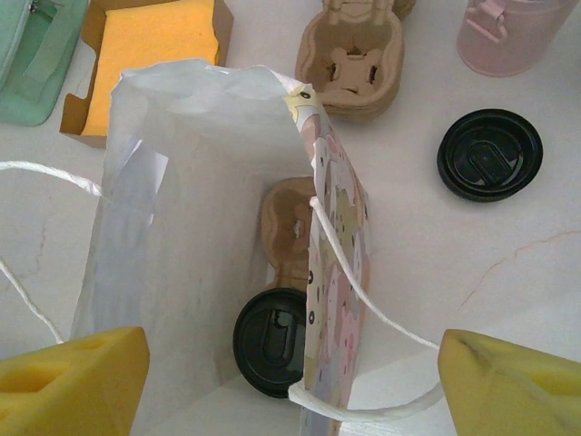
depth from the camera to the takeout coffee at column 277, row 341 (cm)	29.5
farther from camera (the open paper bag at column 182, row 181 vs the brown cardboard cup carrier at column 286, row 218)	brown cardboard cup carrier
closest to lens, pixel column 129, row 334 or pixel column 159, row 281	pixel column 129, row 334
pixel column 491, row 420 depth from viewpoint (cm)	7.2
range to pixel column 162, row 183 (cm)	23.9
